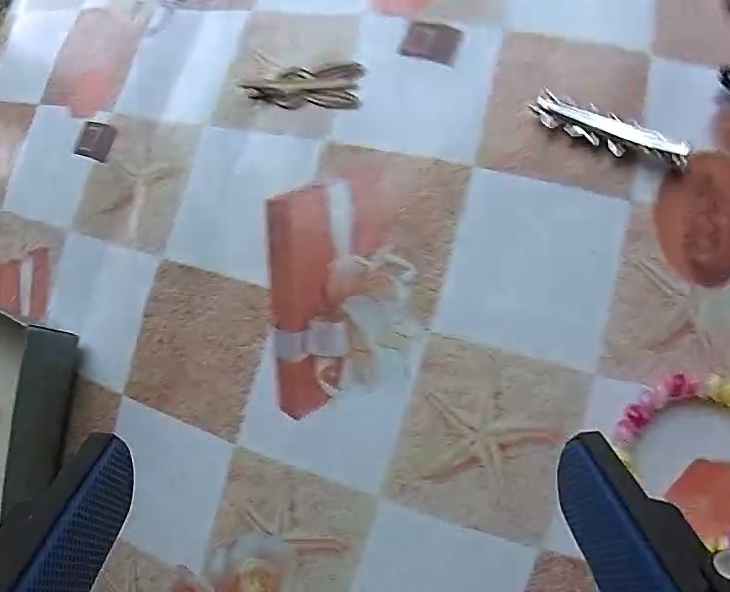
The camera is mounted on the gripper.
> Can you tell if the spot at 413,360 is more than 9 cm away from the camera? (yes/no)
yes
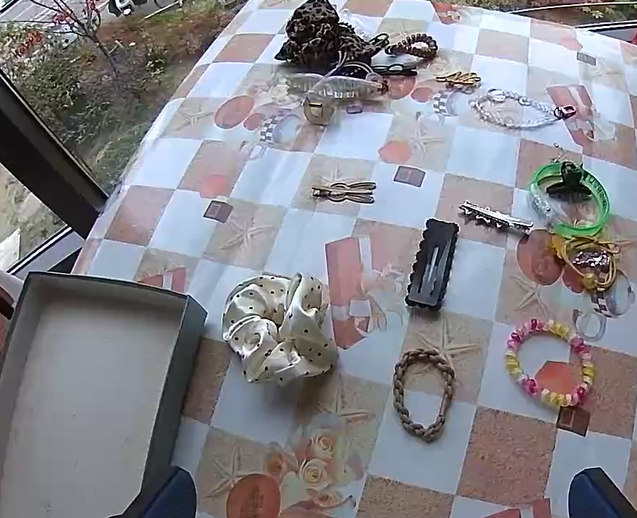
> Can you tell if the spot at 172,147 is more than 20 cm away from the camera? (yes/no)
yes
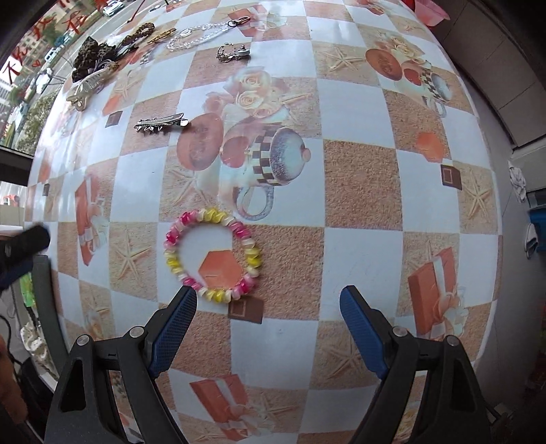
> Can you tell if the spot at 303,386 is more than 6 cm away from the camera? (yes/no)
yes
